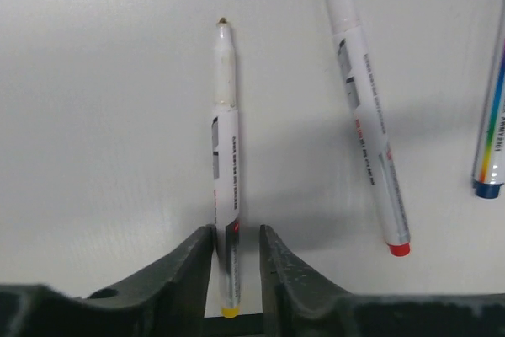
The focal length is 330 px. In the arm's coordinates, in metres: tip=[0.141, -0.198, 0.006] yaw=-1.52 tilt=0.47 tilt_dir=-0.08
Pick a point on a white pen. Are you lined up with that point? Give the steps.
White pen: at (348, 34)
Where the gripper would land: (250, 233)
Offset right in the image ≈ 0.034 m
Offset up in the image ≈ 0.080 m
Image right, in the arm's axes = (cos(yaw), sin(yaw)) = (cos(-1.52), sin(-1.52)) = (0.051, -0.999)
Image up, in the arm's axes = (-sin(yaw), cos(yaw)) = (0.999, 0.051)
Move = offset right × image right + offset up × image up = 0.034 × (0.051, -0.999) + 0.080 × (0.999, 0.051) = (0.082, -0.030) m
Goal = tip + move = (0.141, -0.198) + (0.082, -0.030) = (0.223, -0.228) m
Length of the move = √(0.082² + (-0.030)²) = 0.087 m
Lined up (within 0.02 m)? 0.087 ≥ 0.02, so no
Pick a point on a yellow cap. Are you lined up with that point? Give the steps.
Yellow cap: at (228, 312)
Where the gripper would land: (250, 233)
Offset right in the image ≈ -0.011 m
Offset up in the image ≈ -0.039 m
Image right, in the arm's axes = (cos(yaw), sin(yaw)) = (cos(-1.52), sin(-1.52)) = (0.051, -0.999)
Image up, in the arm's axes = (-sin(yaw), cos(yaw)) = (0.999, 0.051)
Move = offset right × image right + offset up × image up = -0.011 × (0.051, -0.999) + (-0.039) × (0.999, 0.051) = (-0.040, 0.009) m
Goal = tip + move = (0.141, -0.198) + (-0.040, 0.009) = (0.101, -0.189) m
Length of the move = √((-0.040)² + 0.009²) = 0.041 m
Lined up (within 0.02 m)? 0.041 ≥ 0.02, so no
